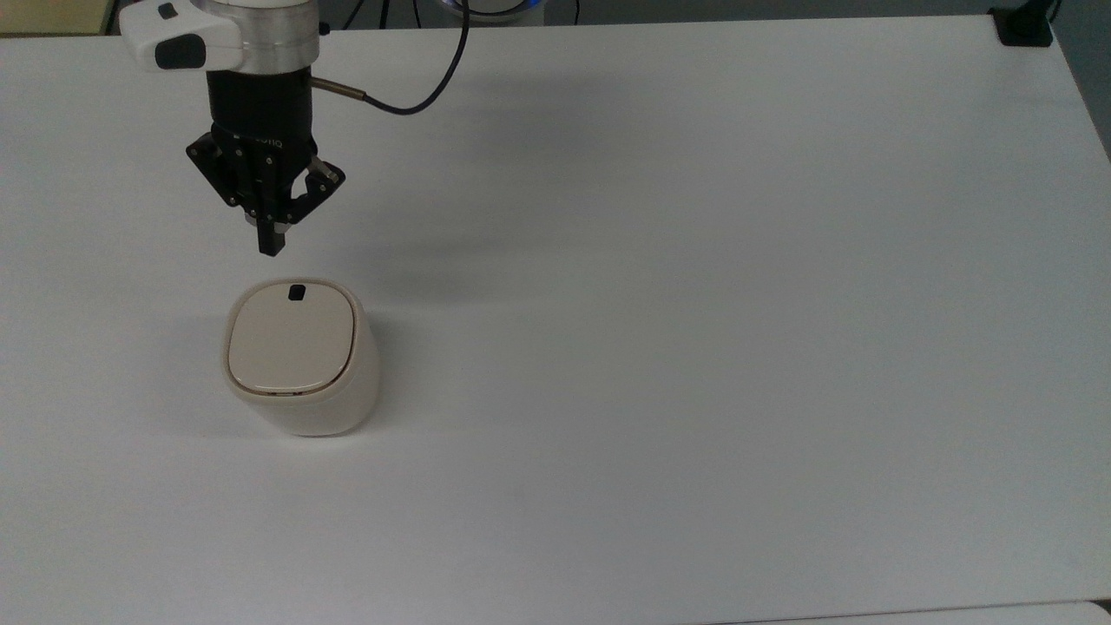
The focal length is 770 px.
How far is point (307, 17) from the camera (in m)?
0.54
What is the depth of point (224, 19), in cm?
50.8
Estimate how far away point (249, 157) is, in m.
0.61
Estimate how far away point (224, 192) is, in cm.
64.2
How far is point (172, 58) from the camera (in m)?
0.51
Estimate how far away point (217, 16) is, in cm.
50.7
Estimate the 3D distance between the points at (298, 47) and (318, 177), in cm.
11.2
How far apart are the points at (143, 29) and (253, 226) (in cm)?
19.7
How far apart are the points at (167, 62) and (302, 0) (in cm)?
9.8
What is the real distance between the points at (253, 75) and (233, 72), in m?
0.01
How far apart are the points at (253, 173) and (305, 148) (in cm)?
5.5
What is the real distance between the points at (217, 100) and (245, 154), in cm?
5.3
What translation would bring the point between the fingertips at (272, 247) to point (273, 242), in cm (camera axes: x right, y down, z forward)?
0.8, -0.3, -1.7
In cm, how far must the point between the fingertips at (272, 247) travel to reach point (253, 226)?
2.8
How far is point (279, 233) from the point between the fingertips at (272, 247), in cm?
2.8
